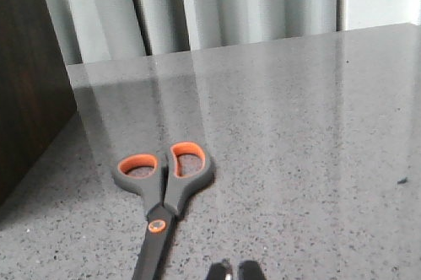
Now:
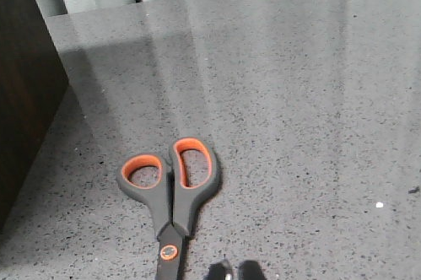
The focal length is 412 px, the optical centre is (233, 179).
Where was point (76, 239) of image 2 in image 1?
[66, 222]
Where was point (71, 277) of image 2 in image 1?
[56, 251]
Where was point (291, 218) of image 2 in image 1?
[281, 203]
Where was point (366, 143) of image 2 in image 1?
[356, 148]
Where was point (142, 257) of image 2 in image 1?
[130, 235]
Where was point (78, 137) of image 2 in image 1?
[80, 147]
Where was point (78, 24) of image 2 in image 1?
[91, 70]
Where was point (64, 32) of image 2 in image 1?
[78, 75]
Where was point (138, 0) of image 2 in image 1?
[149, 54]
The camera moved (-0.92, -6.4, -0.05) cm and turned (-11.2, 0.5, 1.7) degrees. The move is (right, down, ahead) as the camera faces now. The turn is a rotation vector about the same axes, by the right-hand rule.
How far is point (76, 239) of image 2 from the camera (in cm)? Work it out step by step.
In image 1: (66, 222)
Lens distortion: small
Corrected for the turn = (66, 222) rotated by (11.2, -0.5, -1.7) degrees = (62, 146)
Disparity in y = 146 - 239 = -93 px
Pixels from centre = 146 - 179 = -33 px
Depth = (focal length * move down - pixels from centre * move ahead) / disparity = (412 * (-6.4) - (-33) * (-0.05)) / (-93) = (-2636.8 - 1.65) / (-93) = -2638.45 / (-93) = 28.4 cm
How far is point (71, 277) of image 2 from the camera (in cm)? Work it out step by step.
In image 1: (56, 251)
Lens distortion: small
Corrected for the turn = (56, 251) rotated by (11.2, -0.5, -1.7) degrees = (56, 175)
Disparity in y = 175 - 277 = -102 px
Pixels from centre = 175 - 179 = -4 px
Depth = (focal length * move down - pixels from centre * move ahead) / disparity = (412 * (-6.4) - (-4) * (-0.05)) / (-102) = (-2636.8 - 0.2) / (-102) = -2637 / (-102) = 25.9 cm
